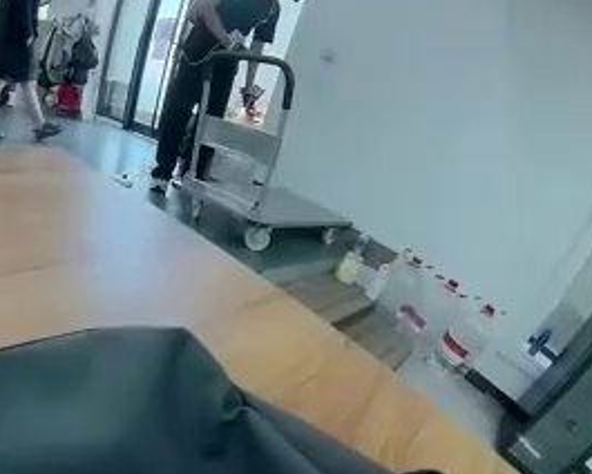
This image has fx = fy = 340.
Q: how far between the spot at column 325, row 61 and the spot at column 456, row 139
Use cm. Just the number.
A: 111.6
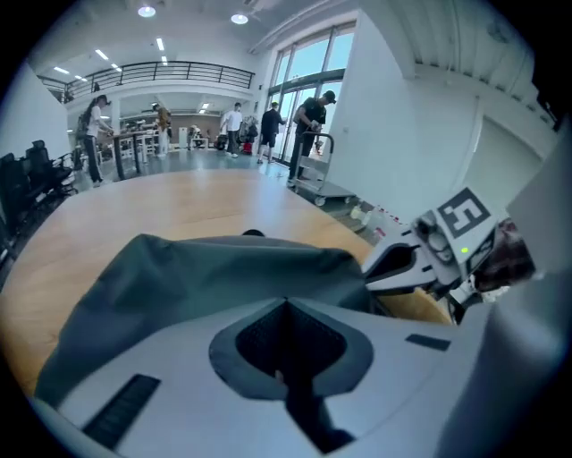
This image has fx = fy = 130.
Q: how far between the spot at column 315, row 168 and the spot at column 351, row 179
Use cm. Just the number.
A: 108.1
